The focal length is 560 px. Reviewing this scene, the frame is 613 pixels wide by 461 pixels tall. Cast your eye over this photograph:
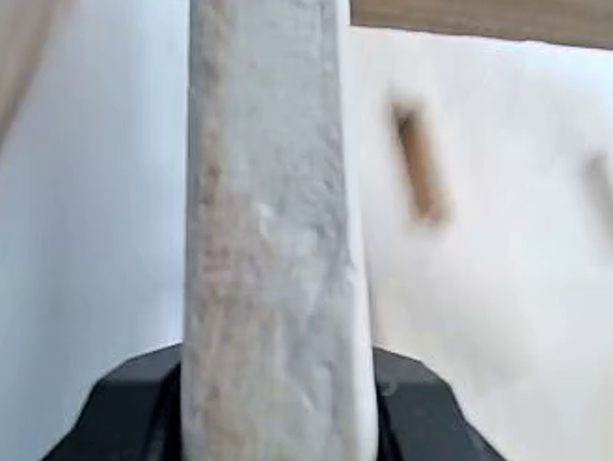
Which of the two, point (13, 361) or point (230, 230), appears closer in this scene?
point (230, 230)

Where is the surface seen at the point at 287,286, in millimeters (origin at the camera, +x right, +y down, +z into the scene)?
(-2, 7, 70)

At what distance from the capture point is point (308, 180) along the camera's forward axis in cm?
7.6

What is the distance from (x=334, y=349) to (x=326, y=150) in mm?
28

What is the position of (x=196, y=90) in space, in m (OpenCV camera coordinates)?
(-0.016, -0.019, 0.082)

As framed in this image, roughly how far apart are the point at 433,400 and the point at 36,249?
0.09 meters

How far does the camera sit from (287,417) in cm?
6.3

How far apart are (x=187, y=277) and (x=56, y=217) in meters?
0.06

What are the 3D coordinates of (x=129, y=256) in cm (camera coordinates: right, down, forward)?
(-4.1, 0.6, 12.7)

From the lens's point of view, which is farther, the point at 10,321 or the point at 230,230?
the point at 10,321

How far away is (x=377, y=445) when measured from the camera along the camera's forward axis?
2.53 inches

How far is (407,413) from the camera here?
66mm

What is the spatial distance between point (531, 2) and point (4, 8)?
0.12 metres

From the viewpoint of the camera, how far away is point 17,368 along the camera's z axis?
0.328ft

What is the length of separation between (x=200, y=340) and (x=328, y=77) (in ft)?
0.14

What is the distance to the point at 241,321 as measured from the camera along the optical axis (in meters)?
0.07

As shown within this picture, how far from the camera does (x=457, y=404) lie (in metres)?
0.07

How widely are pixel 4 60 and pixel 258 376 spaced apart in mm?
106

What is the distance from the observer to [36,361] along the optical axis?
0.338 ft

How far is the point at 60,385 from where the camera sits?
0.10 m
